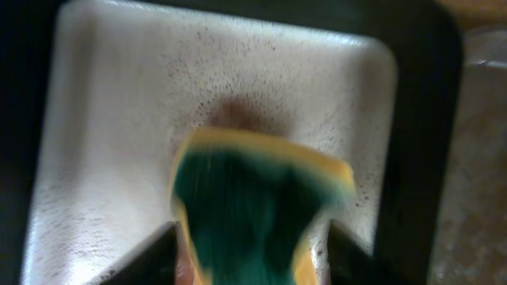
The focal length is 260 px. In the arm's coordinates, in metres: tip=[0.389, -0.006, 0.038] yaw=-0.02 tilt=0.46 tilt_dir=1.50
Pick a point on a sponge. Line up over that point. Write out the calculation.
Sponge: at (254, 184)
Going straight down, the gripper lands at: (251, 228)
Gap right in the image ~ 0.002 m
Gap up in the image ~ 0.017 m
Image right, in the arm's axes = (cos(yaw), sin(yaw)) = (cos(-0.02), sin(-0.02)) = (1.000, -0.020)
Image up, in the arm's axes = (-sin(yaw), cos(yaw)) = (0.020, 1.000)
Move = gap right * image right + gap up * image up = 0.002 * (1.000, -0.020) + 0.017 * (0.020, 1.000) = (0.002, 0.017) m
New position = tip + move = (0.389, -0.006) + (0.002, 0.017) = (0.391, 0.011) m
Distance to move = sqrt(0.002**2 + 0.017**2) = 0.017 m
Lined up already (within 0.02 m)? 0.017 < 0.02, so yes
